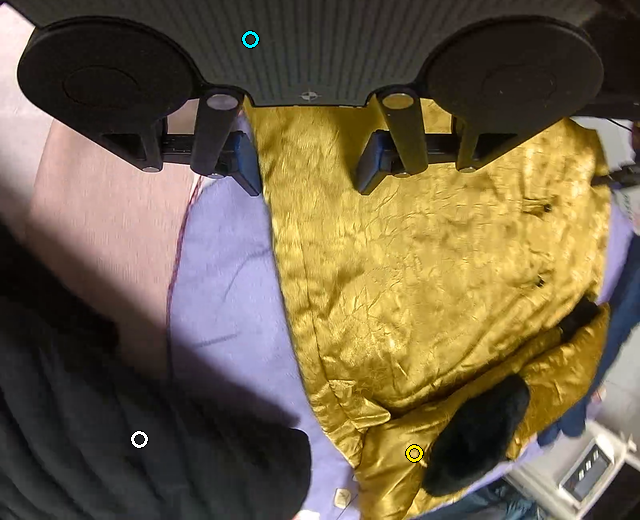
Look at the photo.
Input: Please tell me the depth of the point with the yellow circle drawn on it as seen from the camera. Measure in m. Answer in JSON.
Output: {"value_m": 0.213}
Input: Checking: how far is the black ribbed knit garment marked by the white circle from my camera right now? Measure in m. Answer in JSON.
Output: {"value_m": 0.108}
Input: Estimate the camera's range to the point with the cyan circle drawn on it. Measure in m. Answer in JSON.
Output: {"value_m": 0.041}
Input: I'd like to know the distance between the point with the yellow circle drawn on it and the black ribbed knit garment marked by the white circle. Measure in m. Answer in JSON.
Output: {"value_m": 0.218}
